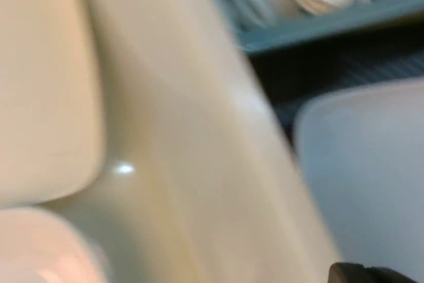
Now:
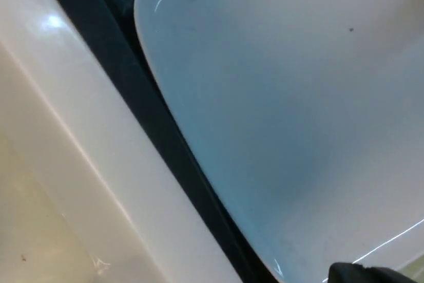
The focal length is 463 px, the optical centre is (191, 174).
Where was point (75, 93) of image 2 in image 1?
[310, 228]
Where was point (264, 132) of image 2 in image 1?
hidden
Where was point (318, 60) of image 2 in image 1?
[412, 229]
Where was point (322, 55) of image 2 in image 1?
[416, 226]
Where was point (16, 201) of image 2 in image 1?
out of view
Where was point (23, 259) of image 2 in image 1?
out of view
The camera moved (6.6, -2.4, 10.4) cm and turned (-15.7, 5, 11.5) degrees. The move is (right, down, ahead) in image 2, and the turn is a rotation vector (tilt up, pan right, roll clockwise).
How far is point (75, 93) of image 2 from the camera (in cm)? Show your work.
Match in image 1: (310, 228)
Lens distortion: small
With the camera's turn undone = (310, 228) rotated by (15.7, -5, -11.5) degrees = (265, 80)
Shift in x = 265 - 75 = 190 px
Pixels from centre = 265 - 191 = 74 px
Depth = (focal length × move right - pixels from centre × move ahead) / shift = (463 × 6.6 - 74 × 10.4) / 190 = (3055.8 - 769.6) / 190 = 2286.2 / 190 = 12.0 cm
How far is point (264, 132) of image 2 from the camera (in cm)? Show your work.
Match in image 1: hidden, so can't triangulate
Estimated depth ≈ 29.1 cm
